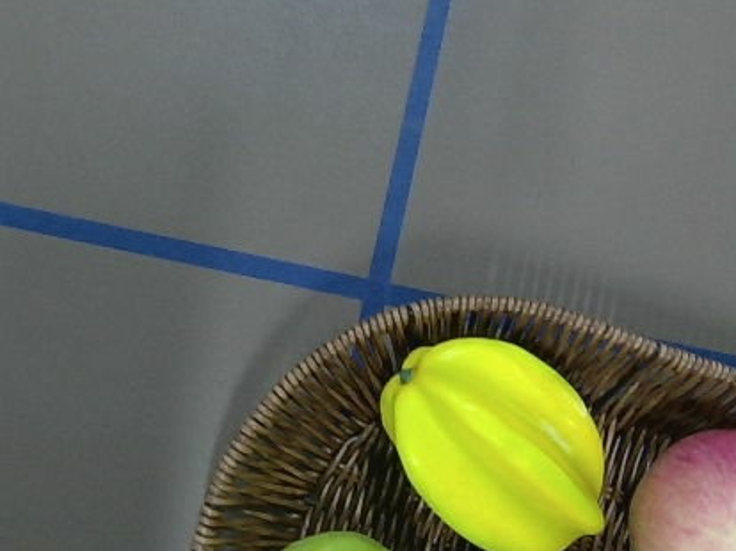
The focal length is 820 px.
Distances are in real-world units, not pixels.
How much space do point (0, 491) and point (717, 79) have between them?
0.37 m

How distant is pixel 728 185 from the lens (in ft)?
1.27

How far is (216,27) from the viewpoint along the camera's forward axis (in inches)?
14.33

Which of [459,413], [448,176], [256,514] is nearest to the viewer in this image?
[459,413]

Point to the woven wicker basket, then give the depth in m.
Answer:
(288, 447), 0.339 m

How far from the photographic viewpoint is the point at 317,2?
1.212ft

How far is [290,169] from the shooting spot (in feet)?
1.20

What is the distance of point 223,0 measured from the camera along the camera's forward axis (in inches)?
14.35

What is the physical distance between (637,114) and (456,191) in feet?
0.30

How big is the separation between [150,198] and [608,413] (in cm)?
22.2

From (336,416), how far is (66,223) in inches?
5.69

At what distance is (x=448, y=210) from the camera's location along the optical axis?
0.37m

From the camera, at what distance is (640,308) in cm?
38.0

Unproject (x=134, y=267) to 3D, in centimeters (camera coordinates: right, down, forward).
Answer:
(-10.3, -0.4, 35.7)

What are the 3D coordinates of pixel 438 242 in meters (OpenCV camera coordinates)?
(0.032, -0.015, 0.372)

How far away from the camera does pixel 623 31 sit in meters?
0.39

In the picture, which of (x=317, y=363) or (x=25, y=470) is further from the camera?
(x=25, y=470)

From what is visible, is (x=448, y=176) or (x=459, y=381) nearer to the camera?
(x=459, y=381)
